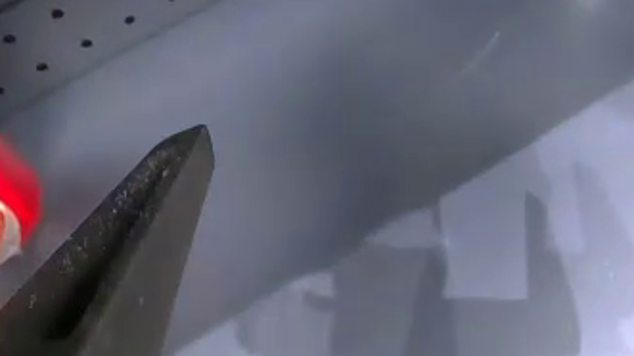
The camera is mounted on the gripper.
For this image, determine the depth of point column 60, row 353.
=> Point column 60, row 353 sits 8.0 centimetres from the camera.
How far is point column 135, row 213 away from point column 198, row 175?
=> Taking depth into account, point column 135, row 213 and point column 198, row 175 are 2.3 centimetres apart.
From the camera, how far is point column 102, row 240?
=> In camera coordinates, point column 102, row 240 has a depth of 9.9 centimetres.
